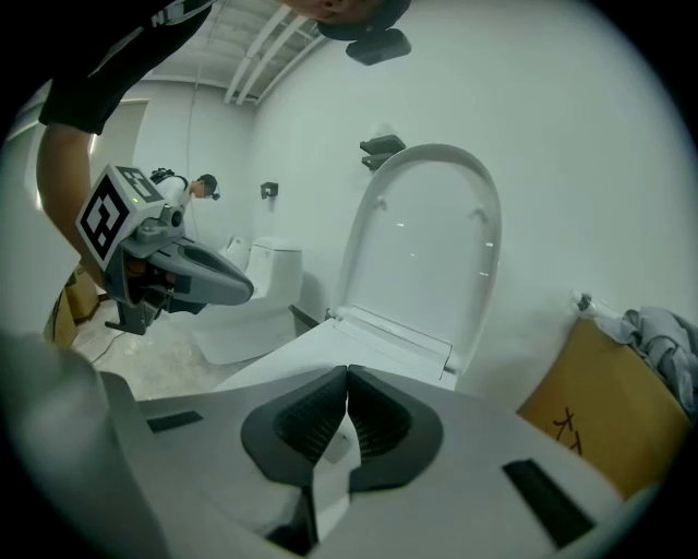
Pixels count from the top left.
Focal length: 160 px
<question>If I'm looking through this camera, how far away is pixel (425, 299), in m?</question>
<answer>approx. 0.392 m</answer>
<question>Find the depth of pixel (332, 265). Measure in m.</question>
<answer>approx. 0.953 m</answer>
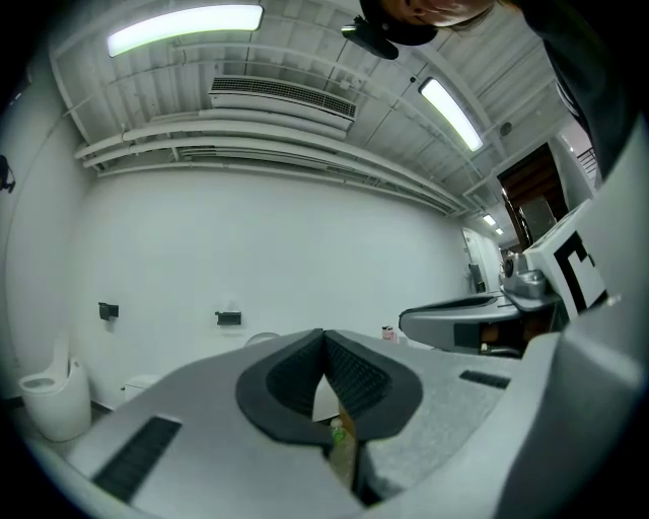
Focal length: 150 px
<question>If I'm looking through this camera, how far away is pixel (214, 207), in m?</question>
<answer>approx. 1.230 m</answer>
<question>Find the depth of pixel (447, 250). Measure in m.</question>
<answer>approx. 2.463 m</answer>
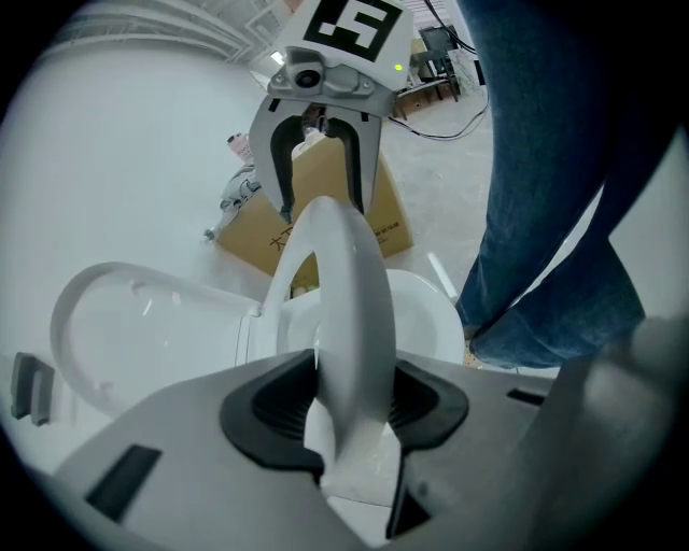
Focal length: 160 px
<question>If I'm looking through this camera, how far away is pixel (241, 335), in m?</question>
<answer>approx. 0.420 m</answer>
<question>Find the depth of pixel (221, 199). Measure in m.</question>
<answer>approx. 0.769 m</answer>
